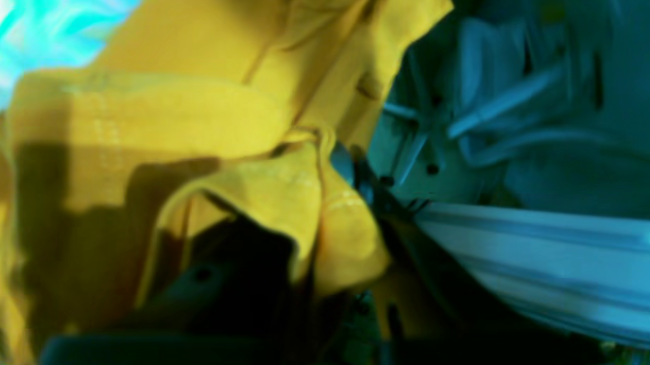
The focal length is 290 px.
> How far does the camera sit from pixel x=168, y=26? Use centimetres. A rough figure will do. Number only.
15
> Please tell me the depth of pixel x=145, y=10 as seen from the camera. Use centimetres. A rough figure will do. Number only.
14
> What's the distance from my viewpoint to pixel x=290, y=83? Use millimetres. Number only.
184
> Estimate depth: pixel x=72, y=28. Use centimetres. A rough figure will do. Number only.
13
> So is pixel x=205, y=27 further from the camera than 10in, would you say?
no
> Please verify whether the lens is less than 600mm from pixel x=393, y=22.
yes
